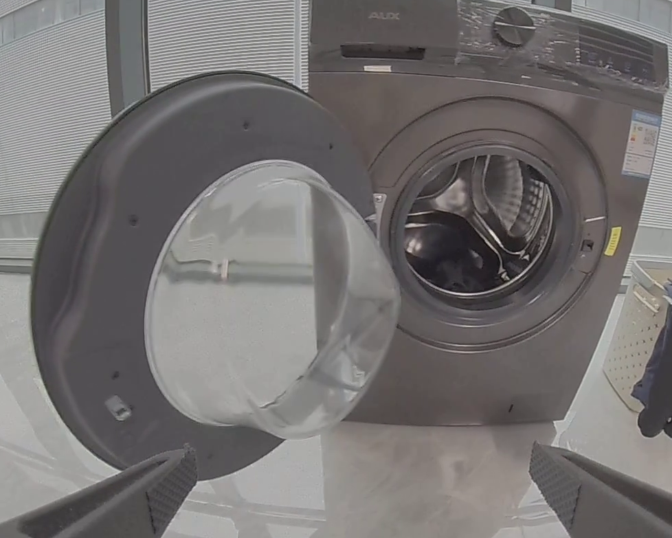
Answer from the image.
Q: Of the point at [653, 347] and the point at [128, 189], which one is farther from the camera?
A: The point at [653, 347]
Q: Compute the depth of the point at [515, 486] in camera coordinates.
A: 59.7cm
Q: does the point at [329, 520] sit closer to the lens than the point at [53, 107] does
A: Yes
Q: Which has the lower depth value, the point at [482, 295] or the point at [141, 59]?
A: The point at [482, 295]
